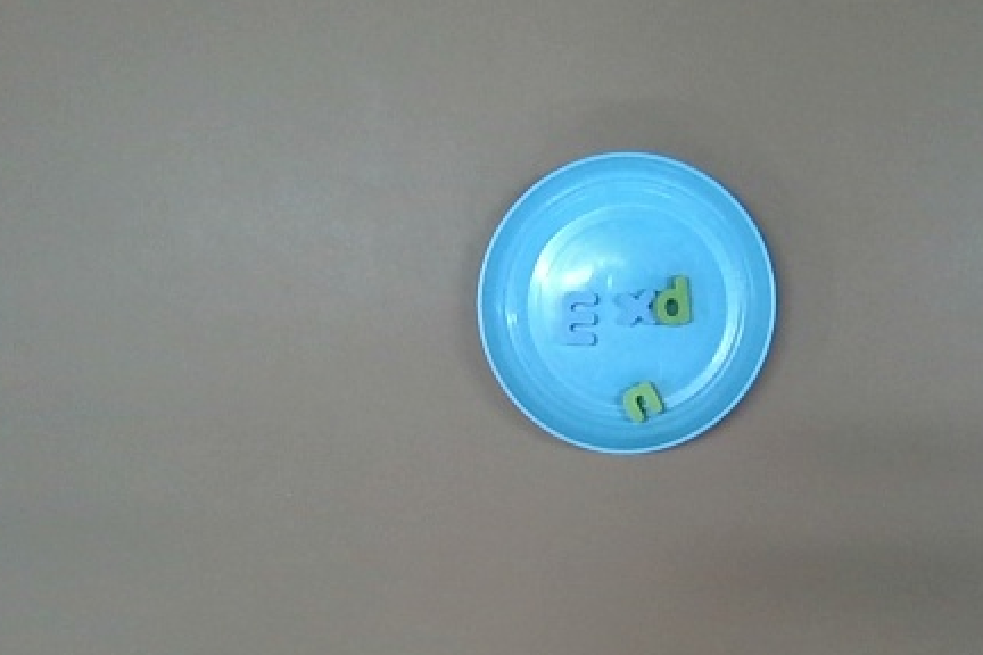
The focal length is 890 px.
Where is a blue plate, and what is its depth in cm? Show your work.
Position in the image: (626, 292)
Edges: (626, 153), (626, 453)
Size in pixels = 453 - 153 = 300 px
Actual size ≈ 19.9 cm
Depth = focal length * actual size / size in pixels = 890 * 19.9 / 300 = 59.0 cm
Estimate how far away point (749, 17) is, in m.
0.578
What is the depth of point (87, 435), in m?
0.652
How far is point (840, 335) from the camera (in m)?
0.610
